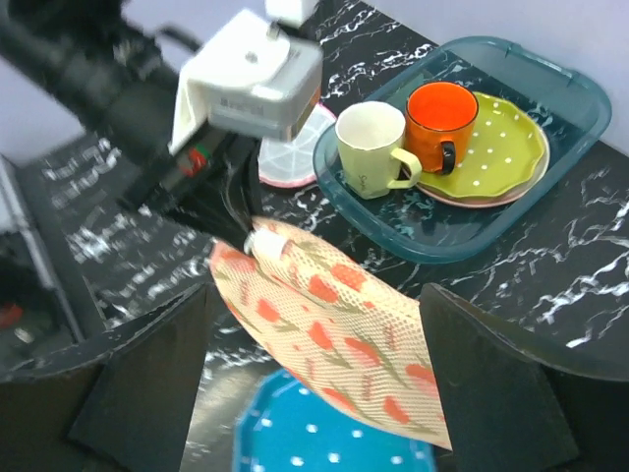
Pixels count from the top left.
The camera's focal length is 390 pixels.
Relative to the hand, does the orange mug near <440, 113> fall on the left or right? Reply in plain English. To bring the tool in line with the orange mug near <440, 113>, nudge it right.
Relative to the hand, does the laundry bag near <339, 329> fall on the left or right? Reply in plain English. To bring the tool in line with the laundry bag near <339, 329>, nudge it right.
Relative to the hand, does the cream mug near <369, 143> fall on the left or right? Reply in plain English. To bring the tool in line with the cream mug near <369, 143>, nudge it right.
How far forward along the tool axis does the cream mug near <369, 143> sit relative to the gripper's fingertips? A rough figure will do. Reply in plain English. Moving straight along its axis, the tool tip reaches the level of the cream mug near <369, 143> after 29 centimetres.
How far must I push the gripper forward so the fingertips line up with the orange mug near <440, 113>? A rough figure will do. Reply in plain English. Projected onto the approach axis, the distance from the fingertips to the orange mug near <440, 113> comes to 35 centimetres.
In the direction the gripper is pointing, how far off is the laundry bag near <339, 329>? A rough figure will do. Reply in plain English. Only counting the approach direction, the laundry bag near <339, 329> is forward of the fingertip plane by 4 centimetres.
